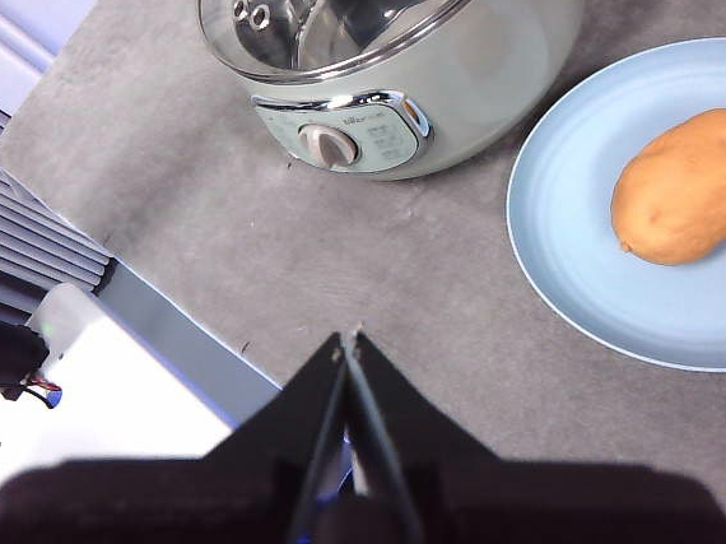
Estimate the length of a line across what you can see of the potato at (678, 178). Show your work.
Actual size: about 7.2 cm
Opposite edges: (678, 125), (678, 263)
Size in the image = 263 - 125 = 138 px
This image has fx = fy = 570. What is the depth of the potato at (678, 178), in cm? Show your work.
Distance = focal length * actual size / size in the image = 570 * 7.2 / 138 = 29.7 cm
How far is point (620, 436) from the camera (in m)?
0.305
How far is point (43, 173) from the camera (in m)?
0.661
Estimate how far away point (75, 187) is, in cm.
62.1
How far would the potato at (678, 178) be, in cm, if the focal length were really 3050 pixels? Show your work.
Distance = focal length * actual size / size in the image = 3050 * 7.2 / 138 = 159.1 cm
